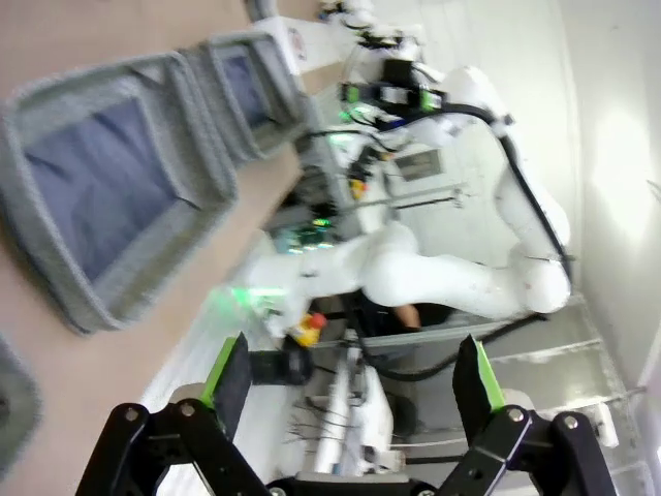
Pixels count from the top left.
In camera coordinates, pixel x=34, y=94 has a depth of 8 inches.
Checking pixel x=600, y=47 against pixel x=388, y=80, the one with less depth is pixel x=388, y=80.
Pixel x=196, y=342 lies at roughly 27 inches from the camera.
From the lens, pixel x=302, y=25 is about 68 inches away.
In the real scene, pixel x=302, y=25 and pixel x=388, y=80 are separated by 60 inches, point to point.
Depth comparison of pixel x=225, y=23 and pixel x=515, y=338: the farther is pixel x=515, y=338.
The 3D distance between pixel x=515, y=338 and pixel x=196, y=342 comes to 126 inches.
